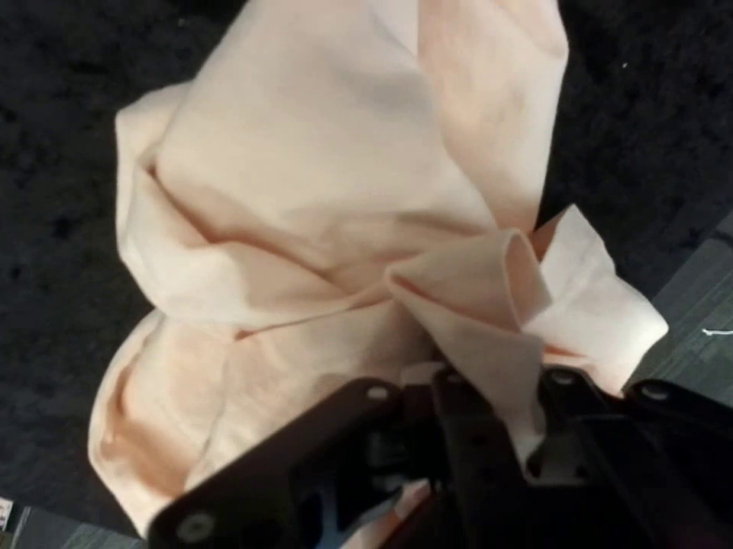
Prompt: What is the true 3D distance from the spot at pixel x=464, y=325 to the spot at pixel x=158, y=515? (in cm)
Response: 8.0 centimetres

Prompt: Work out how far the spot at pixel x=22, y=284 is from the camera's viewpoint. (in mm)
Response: 209 millimetres

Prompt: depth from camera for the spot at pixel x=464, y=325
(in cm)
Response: 13.8 centimetres

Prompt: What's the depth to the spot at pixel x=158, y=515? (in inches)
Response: 3.4 inches

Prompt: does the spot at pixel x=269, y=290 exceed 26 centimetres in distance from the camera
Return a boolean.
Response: False

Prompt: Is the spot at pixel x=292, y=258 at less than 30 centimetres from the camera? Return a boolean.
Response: True

